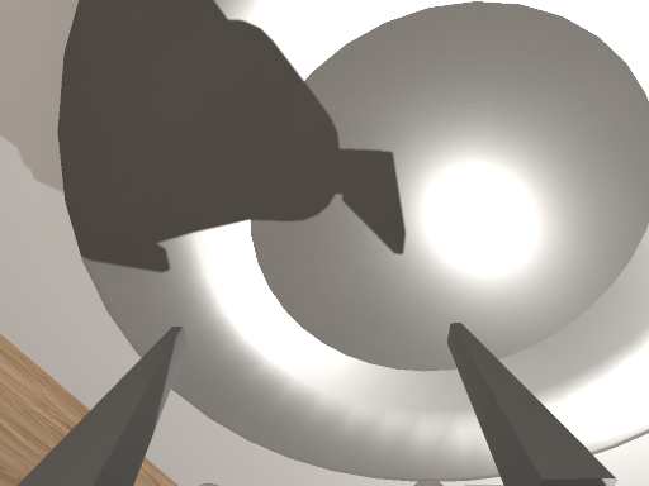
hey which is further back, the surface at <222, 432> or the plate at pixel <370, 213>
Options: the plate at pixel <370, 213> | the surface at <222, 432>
the surface at <222, 432>
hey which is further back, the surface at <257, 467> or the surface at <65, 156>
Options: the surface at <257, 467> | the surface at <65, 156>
the surface at <257, 467>
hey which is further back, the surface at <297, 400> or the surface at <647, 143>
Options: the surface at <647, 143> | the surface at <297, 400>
the surface at <297, 400>
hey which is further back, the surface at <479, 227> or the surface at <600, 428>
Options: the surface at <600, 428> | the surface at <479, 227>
the surface at <600, 428>
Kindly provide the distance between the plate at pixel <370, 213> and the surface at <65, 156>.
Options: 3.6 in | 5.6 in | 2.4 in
3.6 in
